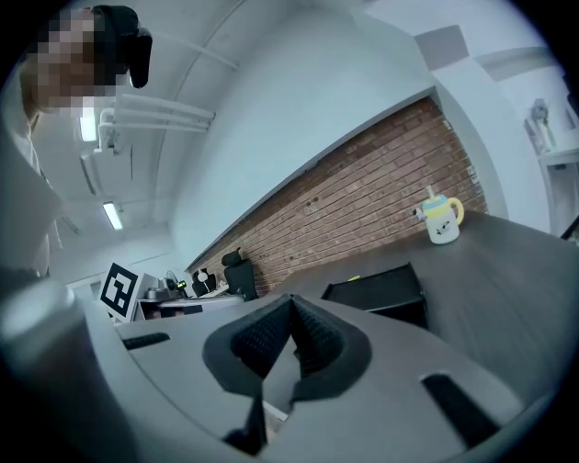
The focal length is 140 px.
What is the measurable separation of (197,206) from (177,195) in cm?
110.8

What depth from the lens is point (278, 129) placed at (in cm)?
87.9

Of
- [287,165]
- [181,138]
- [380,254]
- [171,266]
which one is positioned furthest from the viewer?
[171,266]

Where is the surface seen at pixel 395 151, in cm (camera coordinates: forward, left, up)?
(62.5, -62.4, 47.0)

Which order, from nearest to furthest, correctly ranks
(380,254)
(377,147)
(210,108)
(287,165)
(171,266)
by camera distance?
(380,254) < (377,147) < (287,165) < (210,108) < (171,266)

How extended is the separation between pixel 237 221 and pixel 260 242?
32.6 cm

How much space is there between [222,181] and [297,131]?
0.958 m

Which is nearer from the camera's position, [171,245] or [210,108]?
[210,108]

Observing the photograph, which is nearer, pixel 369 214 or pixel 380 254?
pixel 380 254

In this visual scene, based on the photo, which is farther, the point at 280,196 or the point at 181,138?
the point at 181,138

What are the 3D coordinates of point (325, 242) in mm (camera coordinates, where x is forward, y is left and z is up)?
(1015, -270, -86)

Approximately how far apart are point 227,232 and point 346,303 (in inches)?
69.15

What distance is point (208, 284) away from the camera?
184.7cm

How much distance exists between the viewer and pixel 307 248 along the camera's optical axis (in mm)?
1117

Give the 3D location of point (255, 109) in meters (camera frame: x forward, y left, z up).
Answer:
(0.941, 0.290, 1.041)

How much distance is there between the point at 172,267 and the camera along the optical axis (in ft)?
10.716

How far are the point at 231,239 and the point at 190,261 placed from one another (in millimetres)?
1832

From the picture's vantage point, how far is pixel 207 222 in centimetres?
176.6

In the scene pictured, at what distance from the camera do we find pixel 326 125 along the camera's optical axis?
69.9 centimetres

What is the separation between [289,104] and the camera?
30.81 inches

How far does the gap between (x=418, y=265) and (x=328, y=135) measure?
79.9 cm

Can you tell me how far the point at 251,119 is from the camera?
3.245ft

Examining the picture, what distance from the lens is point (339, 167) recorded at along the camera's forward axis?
2.757 feet
